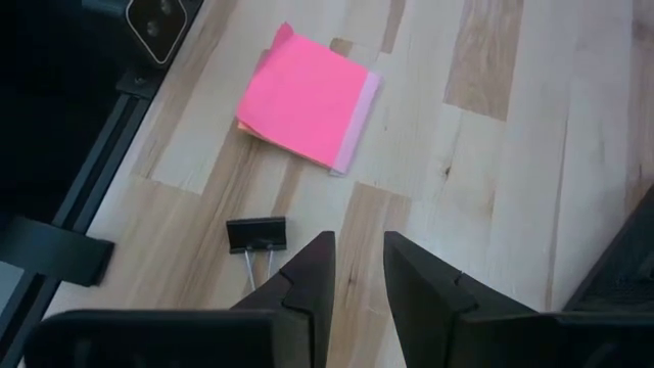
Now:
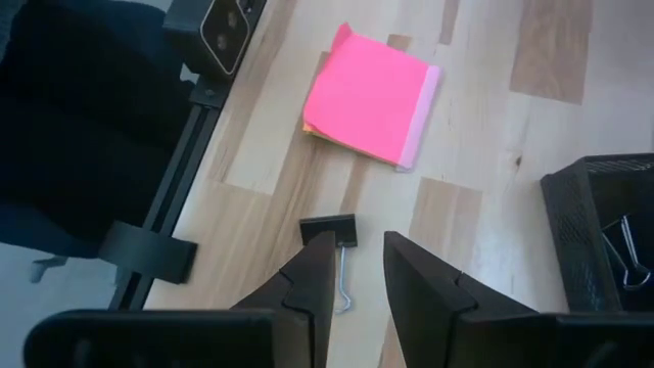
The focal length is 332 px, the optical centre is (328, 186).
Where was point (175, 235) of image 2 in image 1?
[89, 234]
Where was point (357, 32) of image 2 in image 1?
[298, 32]
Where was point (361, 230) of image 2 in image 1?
[290, 233]
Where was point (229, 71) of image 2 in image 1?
[161, 59]
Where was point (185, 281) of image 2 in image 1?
[98, 283]
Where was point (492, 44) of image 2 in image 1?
[430, 57]
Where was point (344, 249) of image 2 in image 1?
[273, 252]
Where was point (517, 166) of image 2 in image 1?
[446, 175]
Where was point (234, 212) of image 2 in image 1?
[159, 210]
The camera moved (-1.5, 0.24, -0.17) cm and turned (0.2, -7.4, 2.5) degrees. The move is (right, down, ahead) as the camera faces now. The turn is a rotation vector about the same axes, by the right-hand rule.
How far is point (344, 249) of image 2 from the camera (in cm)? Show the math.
Same point in image 1: (273, 252)
Lens distortion: small
With the camera's turn undone = (273, 252) rotated by (-0.2, 7.4, -2.5) degrees = (319, 254)
Disparity in x = 319 - 344 = -25 px
Pixels from centre = 319 - 328 = -9 px
Depth = (focal length × move right - pixels from centre × move ahead) / disparity = (332 × (-1.5) - (-9) × (-0.17)) / (-25) = (-498 - 1.53) / (-25) = -499.53 / (-25) = 20.0 cm
